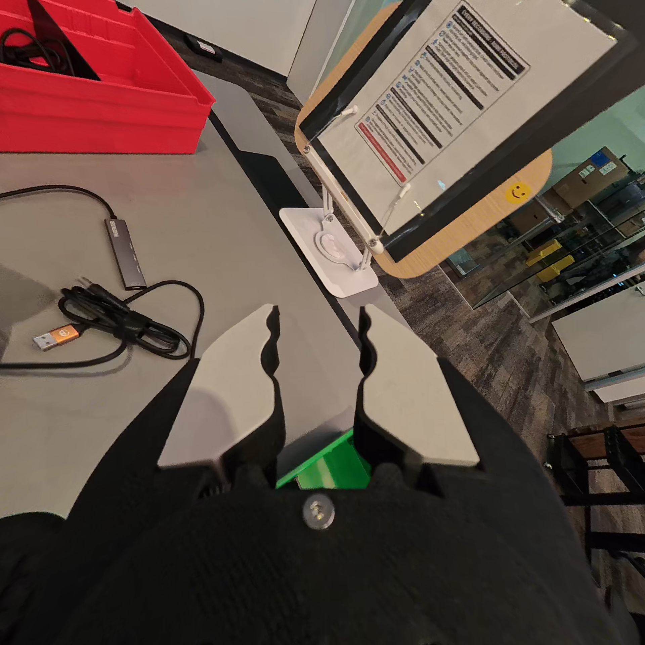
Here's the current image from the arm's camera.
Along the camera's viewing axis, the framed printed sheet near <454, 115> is 35.1 cm out.
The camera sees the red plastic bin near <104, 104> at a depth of 34.2 cm.
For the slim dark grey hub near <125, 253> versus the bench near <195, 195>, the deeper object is the bench.
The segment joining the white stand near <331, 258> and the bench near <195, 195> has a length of 26.5 cm.
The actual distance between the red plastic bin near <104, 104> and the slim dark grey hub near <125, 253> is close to 19.1 cm.
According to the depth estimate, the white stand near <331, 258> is 55.4 cm from the camera.
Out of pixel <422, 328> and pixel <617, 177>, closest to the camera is pixel <422, 328>.
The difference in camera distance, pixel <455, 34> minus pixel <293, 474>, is 12.0 cm.
